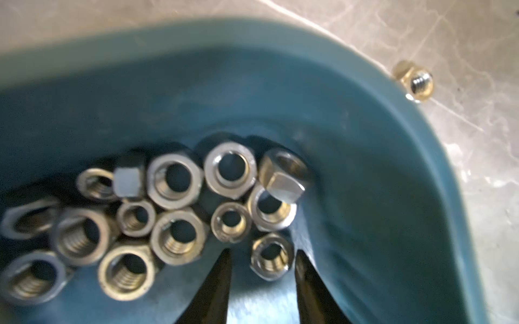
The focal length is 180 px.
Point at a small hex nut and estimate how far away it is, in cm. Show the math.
Location: (130, 169)
Edges: (129, 152), (129, 199)
Span in pixels = 199 - 152 = 47 px
Physical span ≈ 2.0 cm
Depth = focal length · physical span / span in pixels = 180 · 2.0 / 47 = 7.7 cm
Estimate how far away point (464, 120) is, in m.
0.12
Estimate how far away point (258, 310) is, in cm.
9.9
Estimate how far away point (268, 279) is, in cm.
9.3
